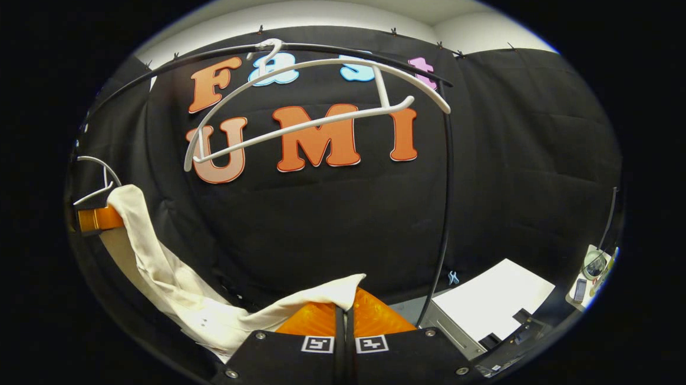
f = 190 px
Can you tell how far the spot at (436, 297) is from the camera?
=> Its depth is about 0.55 meters.
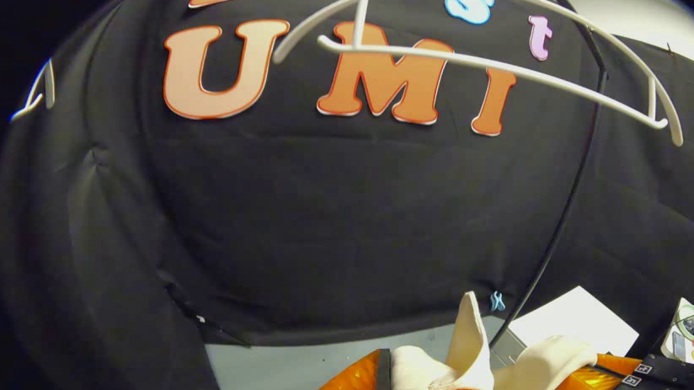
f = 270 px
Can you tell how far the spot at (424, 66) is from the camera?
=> Its depth is about 0.64 meters.
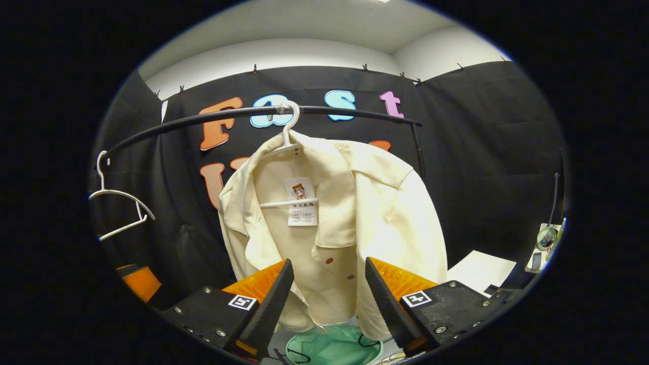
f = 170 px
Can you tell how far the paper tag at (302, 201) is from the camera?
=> Its depth is about 0.28 meters.
